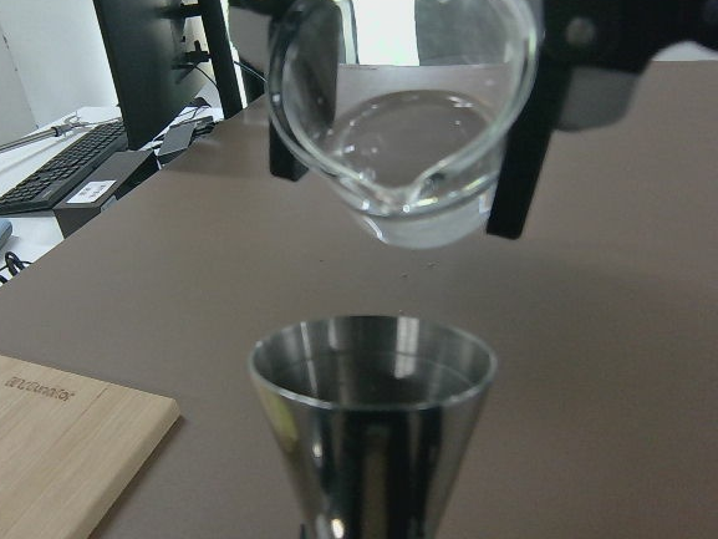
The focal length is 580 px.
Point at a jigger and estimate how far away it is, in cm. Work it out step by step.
Location: (346, 440)
Opposite edges: (271, 427), (473, 427)
Span in the image = 473 - 271 = 202 px
Actual span ≈ 3.7 cm
Depth = focal length * actual span / span in the image = 580 * 3.7 / 202 = 10.6 cm
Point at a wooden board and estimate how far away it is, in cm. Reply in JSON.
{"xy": [34, 446], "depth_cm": 42.1}
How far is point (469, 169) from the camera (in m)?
0.122
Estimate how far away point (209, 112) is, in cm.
137.4
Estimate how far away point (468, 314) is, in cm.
52.1
